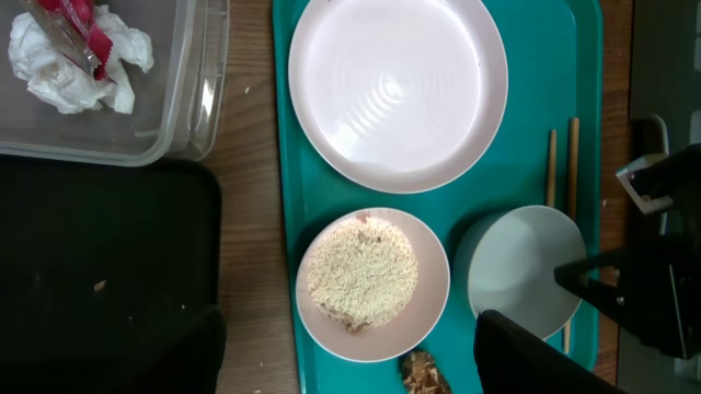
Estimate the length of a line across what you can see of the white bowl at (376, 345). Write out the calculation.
Actual size ≈ 12.0 cm
Opposite edges: (296, 285), (449, 285)
Apparent size = 449 − 296 = 153 px
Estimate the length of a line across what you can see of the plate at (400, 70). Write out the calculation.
Actual size ≈ 18.6 cm
Opposite edges: (291, 96), (506, 96)
Apparent size = 506 − 291 = 215 px
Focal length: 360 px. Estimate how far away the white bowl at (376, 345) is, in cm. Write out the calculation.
Distance = focal length × actual size / apparent size = 360 × 12.0 / 153 = 28.2 cm
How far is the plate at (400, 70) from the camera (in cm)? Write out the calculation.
Distance = focal length × actual size / apparent size = 360 × 18.6 / 215 = 31.1 cm
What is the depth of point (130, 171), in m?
0.26
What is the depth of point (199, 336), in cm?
8.3
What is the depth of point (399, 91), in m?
0.30
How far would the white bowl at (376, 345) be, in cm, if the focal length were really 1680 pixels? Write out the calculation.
Distance = focal length × actual size / apparent size = 1680 × 12.0 / 153 = 131.8 cm
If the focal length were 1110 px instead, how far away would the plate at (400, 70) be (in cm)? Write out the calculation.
Distance = focal length × actual size / apparent size = 1110 × 18.6 / 215 = 96.0 cm
